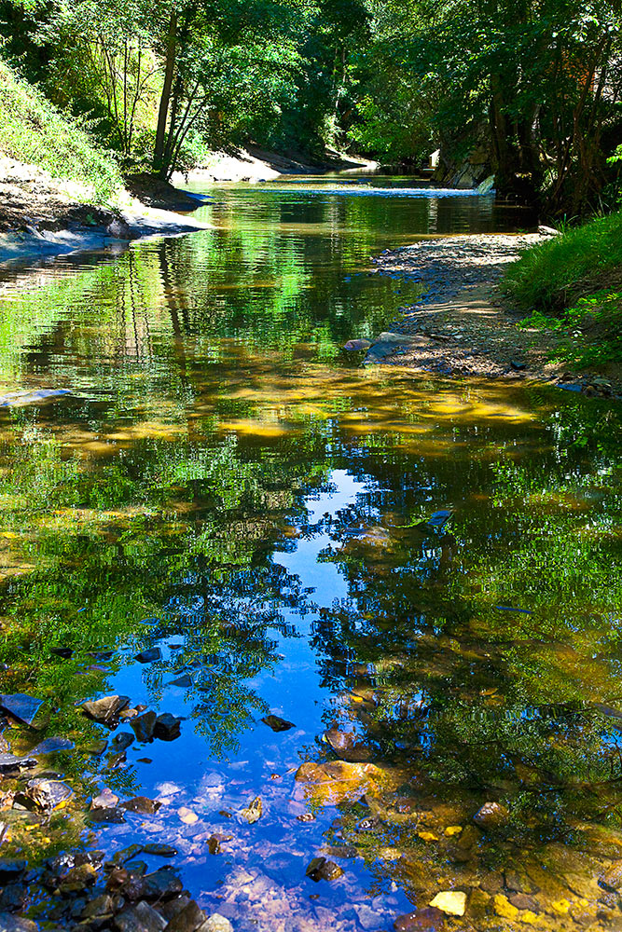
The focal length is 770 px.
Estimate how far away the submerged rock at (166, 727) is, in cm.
230.9
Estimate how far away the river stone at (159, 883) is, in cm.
179.0
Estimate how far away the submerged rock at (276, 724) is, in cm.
237.1
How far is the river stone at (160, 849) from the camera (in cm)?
189.6
